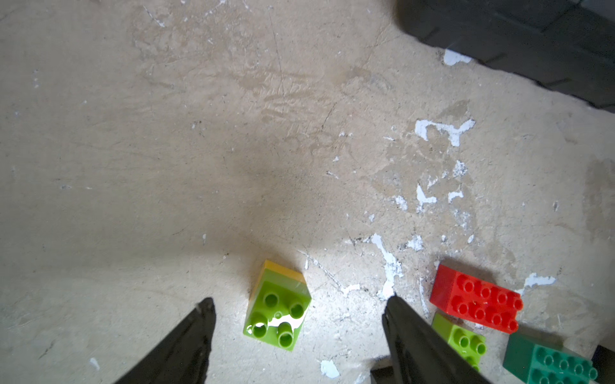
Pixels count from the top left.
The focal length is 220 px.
Query: Estimate the long red lego brick near (468, 298)'s real width, not how big it looks in the image. Answer in a sentence.
Result: For the long red lego brick near (468, 298), the width is 3.1 centimeters.
Query: How much is the distance from the lime green brick near (462, 339) to the long red lego brick near (468, 298)? Answer in a sentence.
Result: The direct distance between the lime green brick near (462, 339) and the long red lego brick near (468, 298) works out to 2.9 centimeters.
